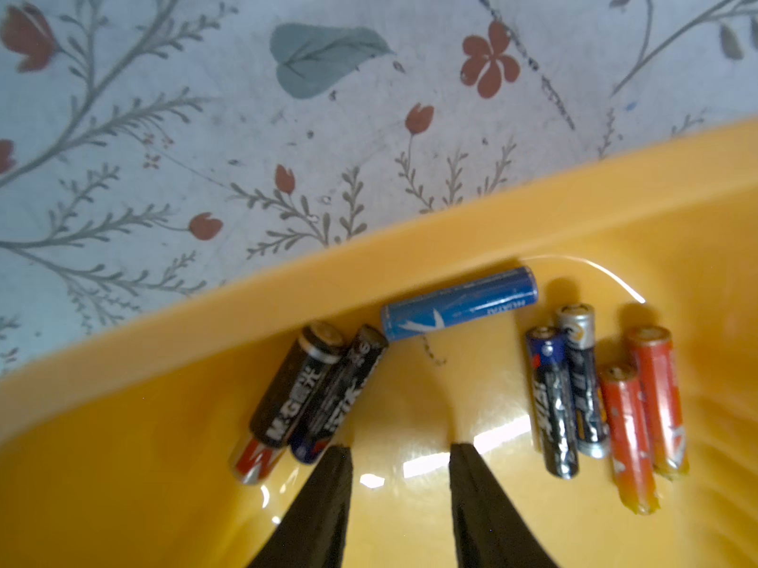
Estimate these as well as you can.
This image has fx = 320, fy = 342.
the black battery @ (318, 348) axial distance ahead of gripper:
0.3 inches
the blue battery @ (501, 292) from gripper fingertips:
2.1 inches
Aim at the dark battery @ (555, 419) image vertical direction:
up
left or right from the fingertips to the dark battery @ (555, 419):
right
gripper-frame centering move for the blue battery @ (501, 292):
1.0 inches right and 1.9 inches up
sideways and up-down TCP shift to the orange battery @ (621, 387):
2.3 inches right and 0.9 inches up
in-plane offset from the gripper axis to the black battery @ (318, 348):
1.0 inches left and 1.3 inches up
